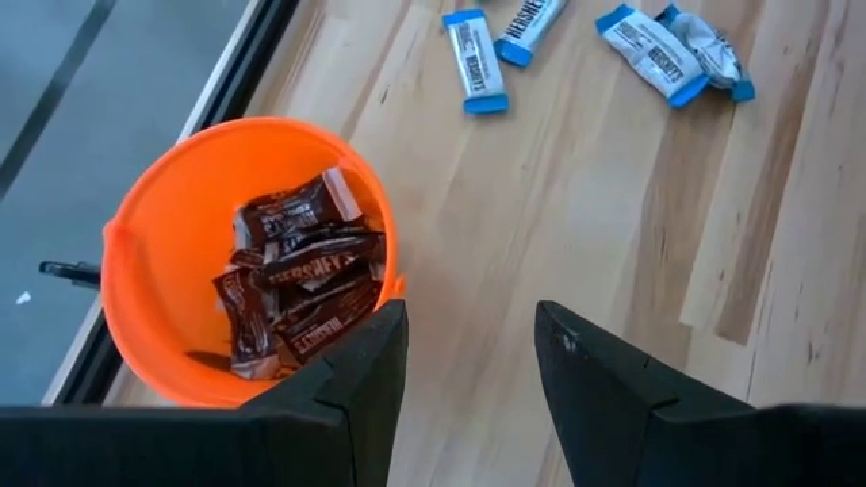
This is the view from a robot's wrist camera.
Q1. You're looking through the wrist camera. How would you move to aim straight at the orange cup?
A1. Left: 11.5 centimeters; up: 1.9 centimeters

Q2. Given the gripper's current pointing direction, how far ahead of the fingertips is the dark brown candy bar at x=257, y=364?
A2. 11.1 centimeters

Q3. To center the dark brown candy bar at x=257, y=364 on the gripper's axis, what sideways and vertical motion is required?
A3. Left: 11.1 centimeters; down: 9.0 centimeters

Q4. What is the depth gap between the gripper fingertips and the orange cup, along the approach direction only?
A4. 15.2 centimeters

